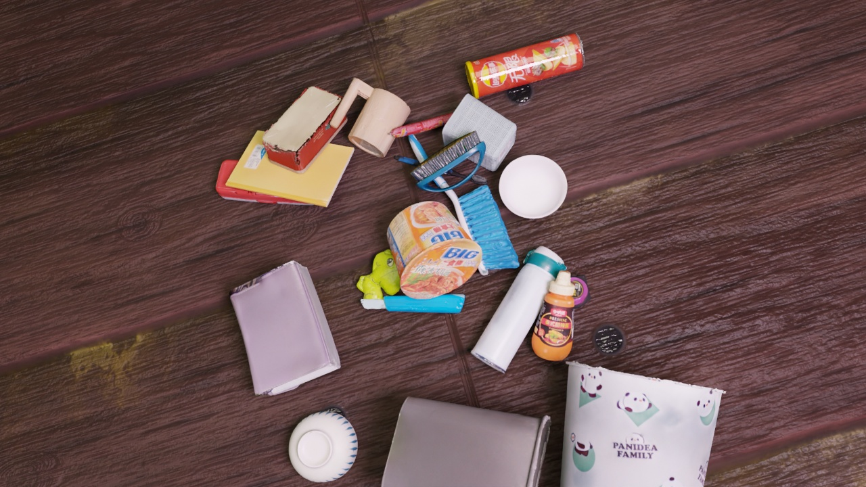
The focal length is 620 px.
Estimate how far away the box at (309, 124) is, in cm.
117.1
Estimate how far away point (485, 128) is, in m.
1.10
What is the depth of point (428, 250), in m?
1.01
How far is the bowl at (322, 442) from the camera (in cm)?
104.5
